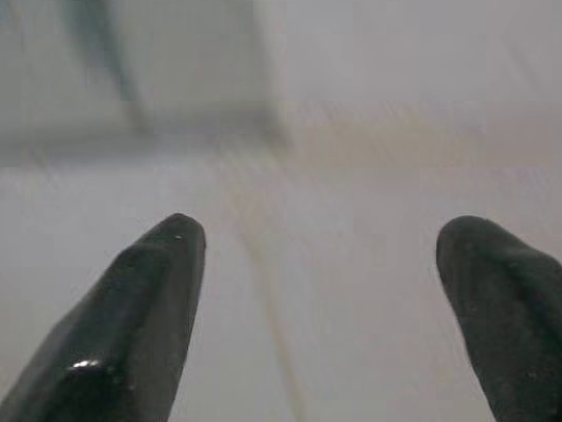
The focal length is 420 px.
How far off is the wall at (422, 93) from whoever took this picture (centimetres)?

around 16.2cm

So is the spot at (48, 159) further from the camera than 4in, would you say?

yes

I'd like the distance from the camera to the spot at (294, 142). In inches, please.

around 7.4in

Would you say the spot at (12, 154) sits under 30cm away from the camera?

yes

